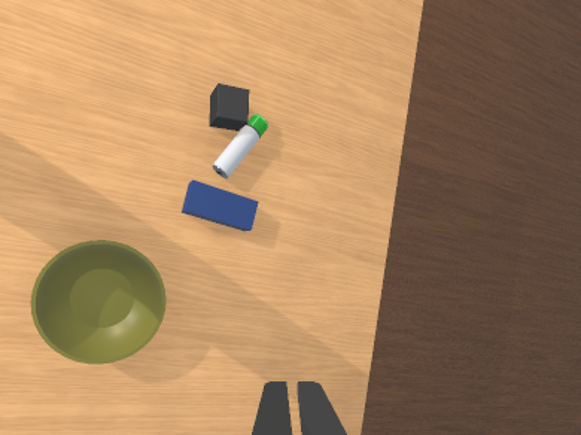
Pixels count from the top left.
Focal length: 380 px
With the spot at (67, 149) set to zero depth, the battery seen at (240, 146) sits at 48 mm.
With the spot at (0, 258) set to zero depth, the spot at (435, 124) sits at 1053 mm.
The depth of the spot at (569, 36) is 1665 mm.
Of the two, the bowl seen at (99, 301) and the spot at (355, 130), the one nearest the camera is the bowl seen at (99, 301).
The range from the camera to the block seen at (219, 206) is 343 mm.
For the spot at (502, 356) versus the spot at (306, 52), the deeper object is the spot at (502, 356).
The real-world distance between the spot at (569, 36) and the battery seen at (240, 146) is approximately 1805 mm.
